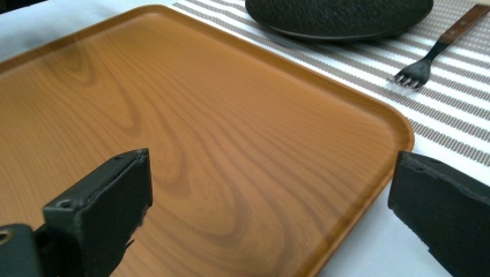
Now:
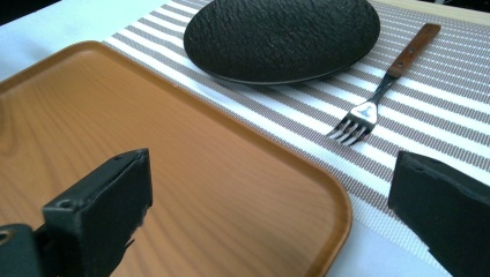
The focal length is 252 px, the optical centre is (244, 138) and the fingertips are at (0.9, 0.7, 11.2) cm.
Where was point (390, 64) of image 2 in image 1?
[440, 37]
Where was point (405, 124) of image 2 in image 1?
[457, 81]
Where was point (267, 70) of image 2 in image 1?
[324, 32]
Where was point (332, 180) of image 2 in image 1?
[392, 111]
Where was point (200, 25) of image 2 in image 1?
out of view
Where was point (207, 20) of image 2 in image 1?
out of view
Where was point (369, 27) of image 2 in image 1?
[423, 2]
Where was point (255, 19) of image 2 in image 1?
out of view
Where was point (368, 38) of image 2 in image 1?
[421, 10]
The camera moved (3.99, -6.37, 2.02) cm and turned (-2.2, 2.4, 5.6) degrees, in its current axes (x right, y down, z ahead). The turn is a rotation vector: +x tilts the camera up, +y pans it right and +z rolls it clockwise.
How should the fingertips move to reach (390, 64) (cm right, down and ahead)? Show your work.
Match in image 1: (440, 37)
Lens distortion: small
With the camera's turn undone = (440, 37) rotated by (2.2, -2.4, -5.6) degrees = (416, 11)
Shift in y = 11 - 64 = -53 px
Pixels from centre = 11 - 138 = -127 px
Depth = (focal length * move down - pixels from centre * move ahead) / shift = (252 * (-6.37) - (-127) * 2.02) / (-53) = (-1605.24 - (-256.54)) / (-53) = -1348.7 / (-53) = 25.4 cm
Right of the camera = (x - centre x) * depth / focal length = (390 - 244) * 25.4 / 252 = 14.7 cm
Down from the camera = (y - centre y) * depth / focal length = (64 - 138) * 25.4 / 252 = -7.5 cm
Offset = (right, down, depth) - fingertips = (14.7, -7.5, 25.4) - (0.9, 0.7, 11.2) = (13.8, -8.2, 14.2) cm
Is that point where the fingertips would close? no
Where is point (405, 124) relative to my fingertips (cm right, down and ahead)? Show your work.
Match in image 1: (457, 81)
Lens distortion: small
With the camera's turn undone = (457, 81) rotated by (2.2, -2.4, -5.6) degrees = (435, 53)
Shift in y = 53 - 124 = -71 px
Pixels from centre = 53 - 138 = -85 px
Depth = (focal length * move down - pixels from centre * move ahead) / shift = (252 * (-6.37) - (-85) * 2.02) / (-71) = (-1605.24 - (-171.7)) / (-71) = -1433.54 / (-71) = 20.2 cm
Right of the camera = (x - centre x) * depth / focal length = (405 - 244) * 20.2 / 252 = 12.9 cm
Down from the camera = (y - centre y) * depth / focal length = (124 - 138) * 20.2 / 252 = -1.1 cm
Offset = (right, down, depth) - fingertips = (12.9, -1.1, 20.2) - (0.9, 0.7, 11.2) = (12.0, -1.8, 9.0) cm
Is that point where the fingertips would close? no
